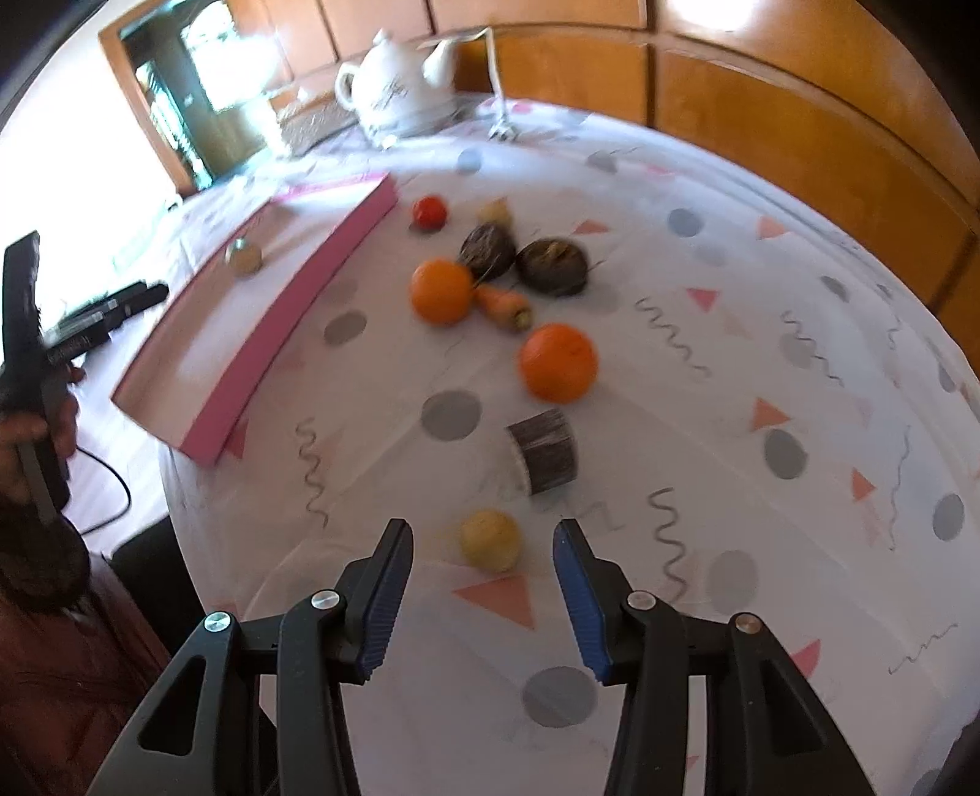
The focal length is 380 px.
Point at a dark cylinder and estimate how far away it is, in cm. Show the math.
Position in the image: (544, 452)
Endpoints: (534, 415), (558, 486)
Size in pixels = √((558 - 534)² + (486 - 415)²) = 75 px
Physical size ≈ 3.1 cm
Distance = focal length × physical size / size in pixels = 380 × 3.1 / 75 = 15.7 cm
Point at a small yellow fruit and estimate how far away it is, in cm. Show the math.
Position in the image: (492, 540)
Endpoints: (459, 541), (523, 541)
Size in pixels = 523 - 459 = 64 px
Physical size ≈ 2.6 cm
Distance = focal length × physical size / size in pixels = 380 × 2.6 / 64 = 15.4 cm
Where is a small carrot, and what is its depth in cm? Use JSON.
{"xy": [506, 307], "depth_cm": 20.0}
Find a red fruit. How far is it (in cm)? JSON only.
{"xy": [429, 212], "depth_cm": 26.1}
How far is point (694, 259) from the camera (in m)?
0.229
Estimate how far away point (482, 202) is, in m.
0.288
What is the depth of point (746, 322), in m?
0.198
